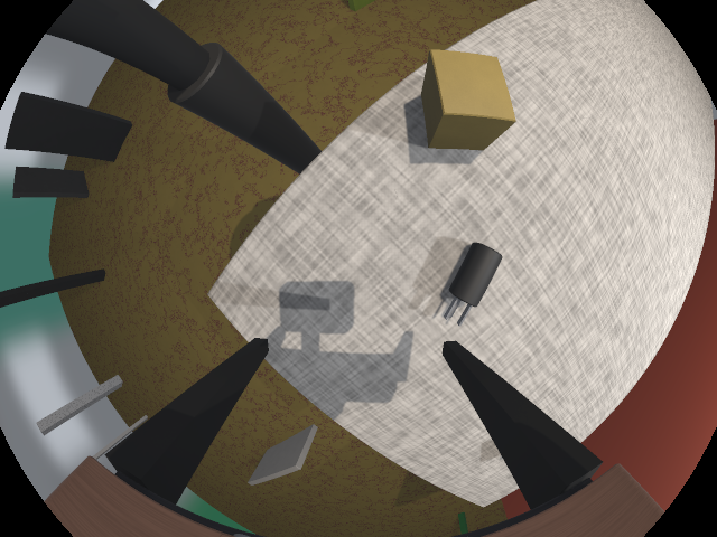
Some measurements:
Pixel <98, 241> and the block at <465, 101>: which one is nearer to the camera? Return JSON. -> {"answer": "block at <465, 101>"}
Determine whether the plug at <473, 279> is positioned farther from the camera than pixel <388, 476>. Return JSON. -> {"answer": false}
Is pixel <410, 20> or pixel <240, 434> the nearer one? Return JSON. -> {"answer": "pixel <410, 20>"}
Between pixel <281, 388> and pixel <551, 118>, which is further from where the shot was taken? Return JSON. -> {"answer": "pixel <281, 388>"}
Depth reading at pixel <250, 328> in mm? Roughly is fine. Return JSON. -> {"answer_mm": 219}
need distance the plug at <473, 279> to the block at <465, 101>
[mm] Roughly is fine. Return JSON. -> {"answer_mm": 117}
